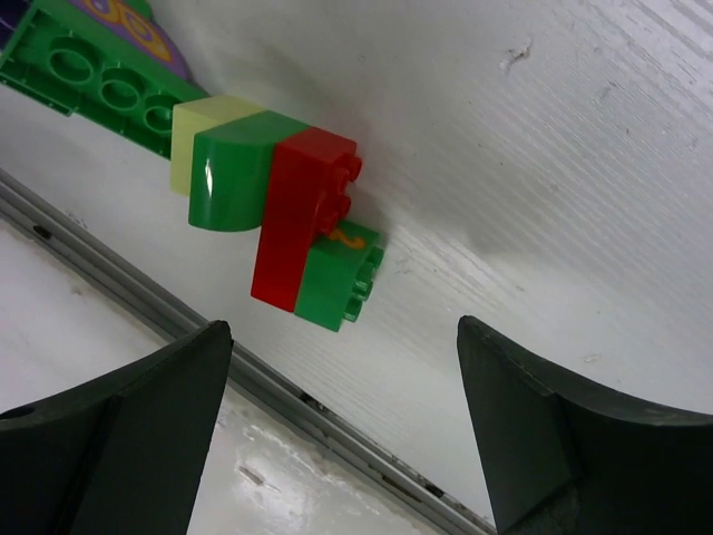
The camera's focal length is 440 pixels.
[request] Which direction, right or left, would you tug the yellow-green brick at [204, 114] to get it nearer the middle of the image?
[reply] right
[request] To close the gap between the green lego at [345, 259] and the yellow-green brick at [204, 114] by moving only the yellow-green brick at [204, 114], which way should the arm slide it in the image, right or left?
[reply] right
[request] An arrow in the image starts at the green lego at [345, 259] and ends at the green brick at [62, 60]. Ignoring vertical movement, which way does it point, left or right?
[reply] left
